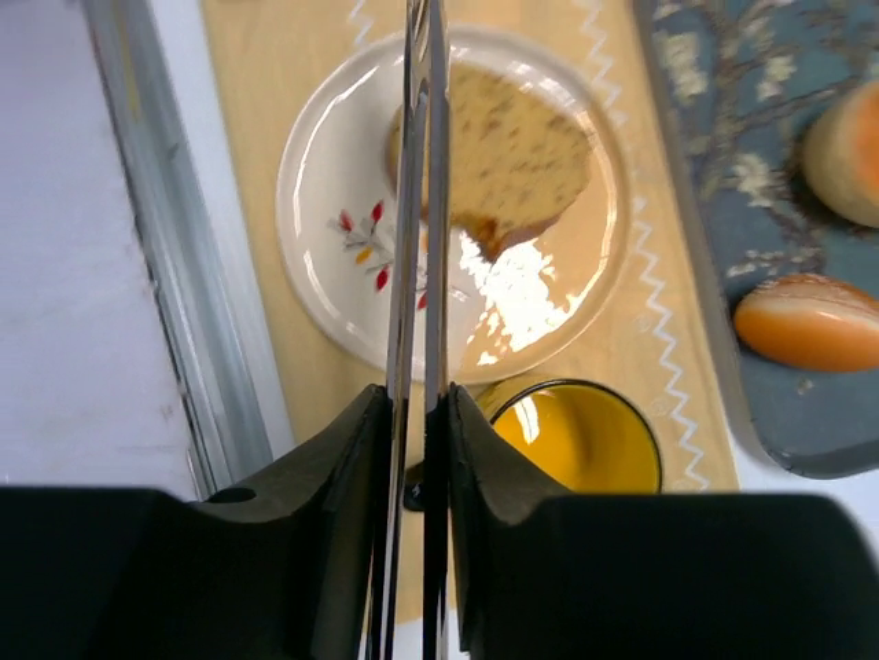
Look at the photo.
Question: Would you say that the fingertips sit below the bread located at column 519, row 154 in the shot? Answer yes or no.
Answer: yes

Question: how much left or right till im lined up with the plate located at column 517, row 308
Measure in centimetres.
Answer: 5.0 cm right

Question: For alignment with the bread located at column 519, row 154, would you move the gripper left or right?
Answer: right

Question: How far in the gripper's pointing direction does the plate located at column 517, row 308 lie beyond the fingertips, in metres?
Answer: ~0.131 m

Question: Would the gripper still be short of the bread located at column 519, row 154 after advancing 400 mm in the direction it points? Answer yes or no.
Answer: no

